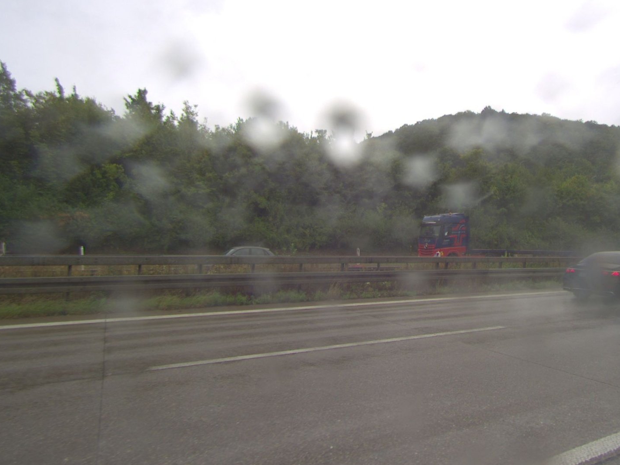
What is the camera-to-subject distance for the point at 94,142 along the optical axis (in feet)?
117

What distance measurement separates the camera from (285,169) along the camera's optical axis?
4071 centimetres

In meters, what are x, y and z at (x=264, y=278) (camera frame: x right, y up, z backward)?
(-1.13, -1.15, -11.18)

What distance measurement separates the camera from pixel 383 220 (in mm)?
43044

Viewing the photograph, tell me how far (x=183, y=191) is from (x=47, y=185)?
9329mm

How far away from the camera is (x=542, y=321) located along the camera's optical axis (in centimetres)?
1063

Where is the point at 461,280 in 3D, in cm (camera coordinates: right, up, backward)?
(543, -165, -1482)

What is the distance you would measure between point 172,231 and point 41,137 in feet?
40.1

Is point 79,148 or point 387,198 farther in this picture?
point 387,198

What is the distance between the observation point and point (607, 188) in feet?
194

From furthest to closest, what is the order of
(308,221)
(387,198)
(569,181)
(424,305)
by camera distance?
(569,181), (387,198), (308,221), (424,305)

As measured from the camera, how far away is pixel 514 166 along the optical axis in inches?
2285

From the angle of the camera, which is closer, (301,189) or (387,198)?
(301,189)

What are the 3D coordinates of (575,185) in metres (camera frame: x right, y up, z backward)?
(37.62, 6.39, -57.14)

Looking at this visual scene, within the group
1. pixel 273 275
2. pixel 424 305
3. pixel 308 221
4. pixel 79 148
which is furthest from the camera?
pixel 308 221

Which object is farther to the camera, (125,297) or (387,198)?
(387,198)

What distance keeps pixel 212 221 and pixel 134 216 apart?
5.76 meters

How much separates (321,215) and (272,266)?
92.6ft

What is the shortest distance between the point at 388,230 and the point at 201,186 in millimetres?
18136

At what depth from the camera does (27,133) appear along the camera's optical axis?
107 feet

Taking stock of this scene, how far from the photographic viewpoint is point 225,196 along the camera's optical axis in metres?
36.4

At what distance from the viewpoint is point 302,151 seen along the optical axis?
44.1 m

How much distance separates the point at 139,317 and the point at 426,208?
4056cm
